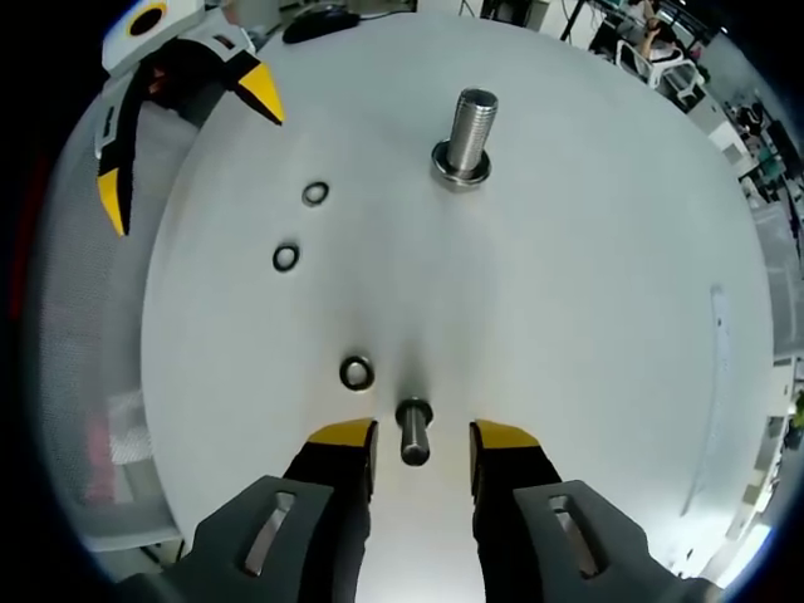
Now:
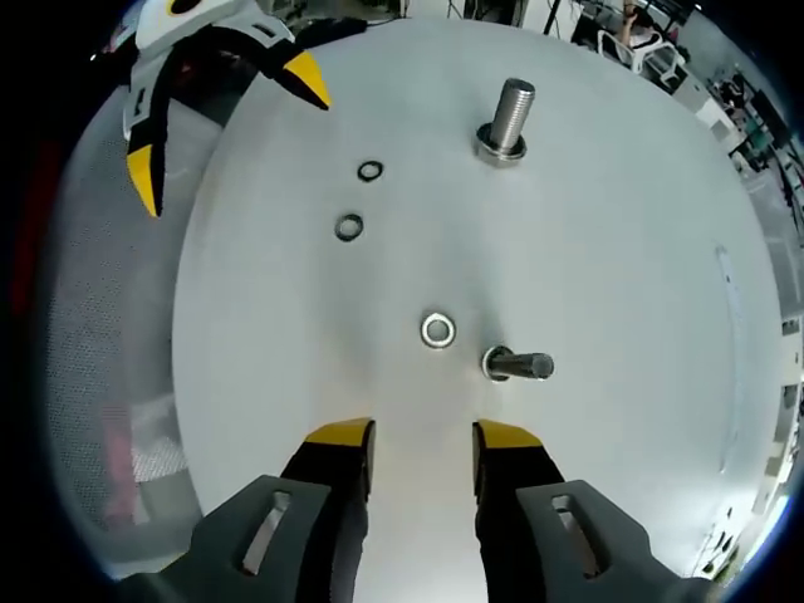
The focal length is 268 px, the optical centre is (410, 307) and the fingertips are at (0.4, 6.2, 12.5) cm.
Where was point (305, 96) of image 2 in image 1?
[261, 110]
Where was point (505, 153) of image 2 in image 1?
[463, 178]
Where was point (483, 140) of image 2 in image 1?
[438, 161]
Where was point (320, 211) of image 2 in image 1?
[265, 236]
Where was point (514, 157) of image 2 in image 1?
[474, 182]
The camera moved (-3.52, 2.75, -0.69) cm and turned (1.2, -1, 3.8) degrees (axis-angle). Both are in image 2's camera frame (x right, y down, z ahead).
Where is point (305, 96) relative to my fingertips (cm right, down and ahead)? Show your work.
In image 1: (261, 110)
Lens distortion: too large to triangulate
Depth by eye ~ 13.3 cm
Right of the camera ~ -7.3 cm
Down from the camera ~ -14.8 cm
Offset = (right, down, depth) - fingertips = (-7.3, -14.8, 13.3) - (0.4, 6.2, 12.5) = (-7.7, -21.0, 0.8) cm
Between the fingers? no
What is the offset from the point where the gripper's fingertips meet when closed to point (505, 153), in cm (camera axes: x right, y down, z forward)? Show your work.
In image 1: (463, 178)
Lens distortion: too large to triangulate
Depth by eye ~ 15.0 cm
Right of the camera ~ 6.4 cm
Down from the camera ~ -10.3 cm
Offset = (right, down, depth) - fingertips = (6.4, -10.3, 15.0) - (0.4, 6.2, 12.5) = (6.0, -16.5, 2.5) cm
Between the fingers? no
